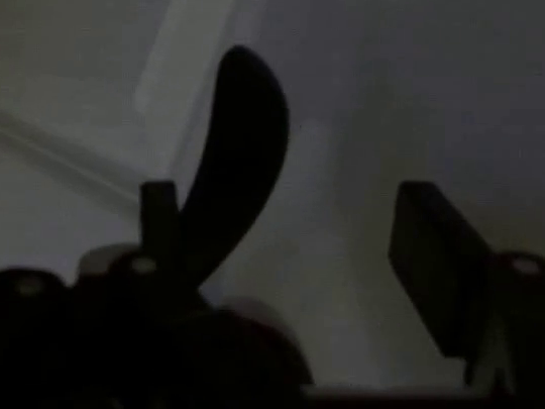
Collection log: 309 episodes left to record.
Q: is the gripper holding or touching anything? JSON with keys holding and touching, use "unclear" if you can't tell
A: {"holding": "unclear", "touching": "unclear"}
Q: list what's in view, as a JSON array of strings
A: ["black curved handle-like object", "two dark gripper jaws", "pale grey surface"]
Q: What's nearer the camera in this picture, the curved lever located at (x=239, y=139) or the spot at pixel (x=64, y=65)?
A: the curved lever located at (x=239, y=139)
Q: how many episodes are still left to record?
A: 309 episodes
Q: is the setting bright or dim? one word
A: Dim
